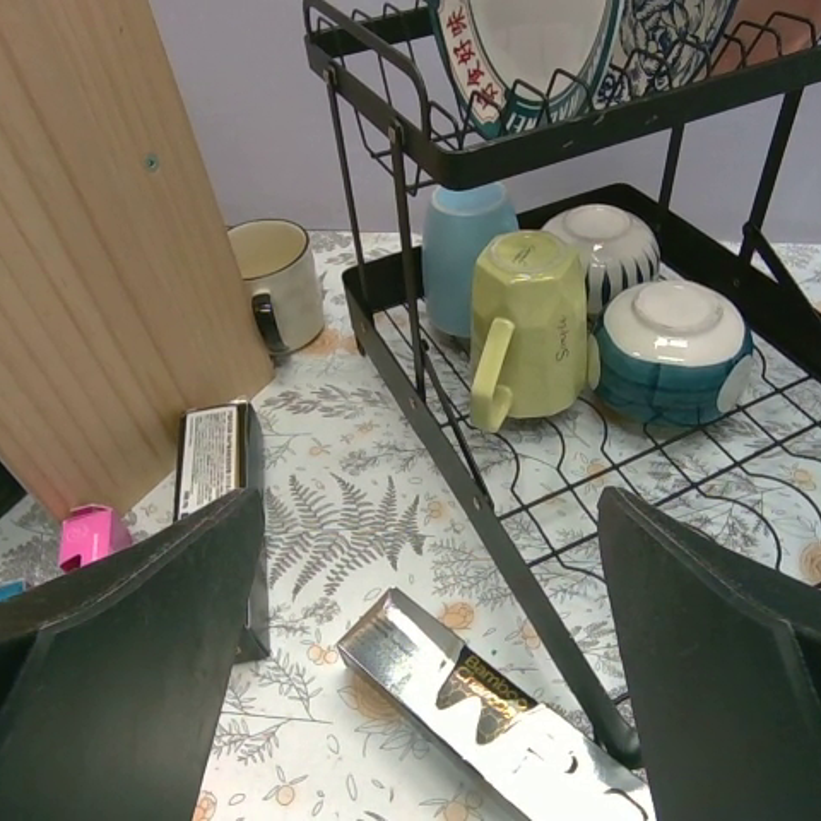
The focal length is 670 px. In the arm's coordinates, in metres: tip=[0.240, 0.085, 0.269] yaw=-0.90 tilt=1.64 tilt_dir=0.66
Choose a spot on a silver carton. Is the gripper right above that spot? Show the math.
Silver carton: at (532, 756)
Where the gripper would land: (479, 812)
Offset right in the image ≈ 0.028 m
Offset up in the image ≈ 0.014 m
Image right, in the arm's axes = (cos(yaw), sin(yaw)) = (cos(-0.90), sin(-0.90)) = (0.622, -0.783)
Image up, in the arm's axes = (-sin(yaw), cos(yaw)) = (0.783, 0.622)
Move = offset right × image right + offset up × image up = 0.028 × (0.622, -0.783) + 0.014 × (0.783, 0.622) = (0.028, -0.013) m
Goal = tip + move = (0.240, 0.085) + (0.028, -0.013) = (0.268, 0.072) m
Length of the move = √(0.028² + (-0.013)²) = 0.031 m
Lined up (within 0.02 m)? 0.031 ≥ 0.02, so no
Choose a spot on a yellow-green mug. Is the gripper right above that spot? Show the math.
Yellow-green mug: at (529, 334)
Where the gripper would land: (479, 812)
Offset right in the image ≈ 0.047 m
Offset up in the image ≈ 0.242 m
Image right, in the arm's axes = (cos(yaw), sin(yaw)) = (cos(-0.90), sin(-0.90)) = (0.622, -0.783)
Image up, in the arm's axes = (-sin(yaw), cos(yaw)) = (0.783, 0.622)
Move = offset right × image right + offset up × image up = 0.047 × (0.622, -0.783) + 0.242 × (0.783, 0.622) = (0.219, 0.114) m
Goal = tip + move = (0.240, 0.085) + (0.219, 0.114) = (0.459, 0.199) m
Length of the move = √(0.219² + 0.114²) = 0.247 m
Lined up (within 0.02 m)? 0.247 ≥ 0.02, so no
